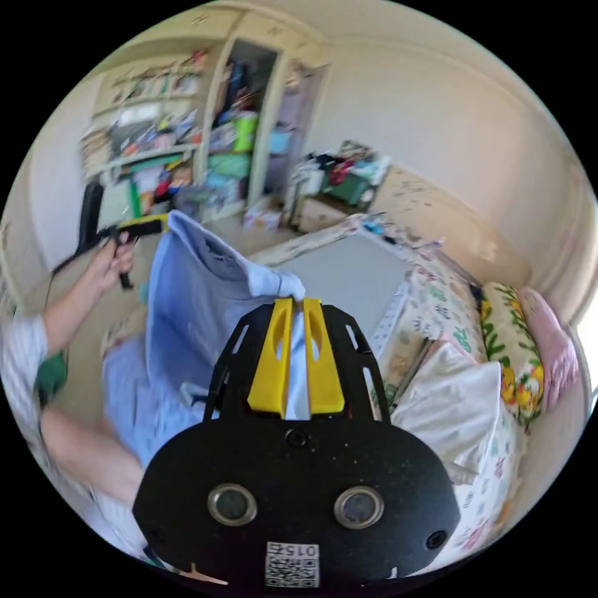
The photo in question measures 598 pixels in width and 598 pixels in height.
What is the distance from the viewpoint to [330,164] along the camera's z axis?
200.4 centimetres

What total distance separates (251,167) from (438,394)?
336.4cm

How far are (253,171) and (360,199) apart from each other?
169.8 cm

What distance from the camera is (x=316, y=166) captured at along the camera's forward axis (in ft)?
6.614

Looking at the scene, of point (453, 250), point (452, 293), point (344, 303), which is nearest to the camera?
point (344, 303)

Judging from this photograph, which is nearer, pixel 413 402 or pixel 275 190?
pixel 413 402

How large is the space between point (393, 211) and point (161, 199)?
3.530 meters

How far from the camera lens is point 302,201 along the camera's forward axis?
234.4 centimetres

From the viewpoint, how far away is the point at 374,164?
185.5 cm

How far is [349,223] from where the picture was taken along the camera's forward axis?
1794 mm

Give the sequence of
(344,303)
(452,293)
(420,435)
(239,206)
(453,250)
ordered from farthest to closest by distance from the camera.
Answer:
(239,206) → (453,250) → (452,293) → (344,303) → (420,435)

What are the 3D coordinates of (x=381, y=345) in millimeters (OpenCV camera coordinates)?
(364, 185, 736)

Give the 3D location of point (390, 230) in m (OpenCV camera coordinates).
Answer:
(1.079, -0.890, 1.850)

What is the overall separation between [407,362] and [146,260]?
2.680 meters

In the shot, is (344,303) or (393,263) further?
(393,263)

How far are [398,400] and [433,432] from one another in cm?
18.0

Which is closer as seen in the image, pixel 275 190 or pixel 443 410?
pixel 443 410

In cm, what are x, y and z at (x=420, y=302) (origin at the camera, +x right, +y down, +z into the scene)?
(83.8, -1.4, 107.6)

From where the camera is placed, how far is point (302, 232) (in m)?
2.496

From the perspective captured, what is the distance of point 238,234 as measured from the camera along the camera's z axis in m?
2.316

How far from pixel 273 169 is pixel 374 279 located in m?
3.008

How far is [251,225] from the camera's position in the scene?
251.6 centimetres

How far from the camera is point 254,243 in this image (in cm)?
223.5
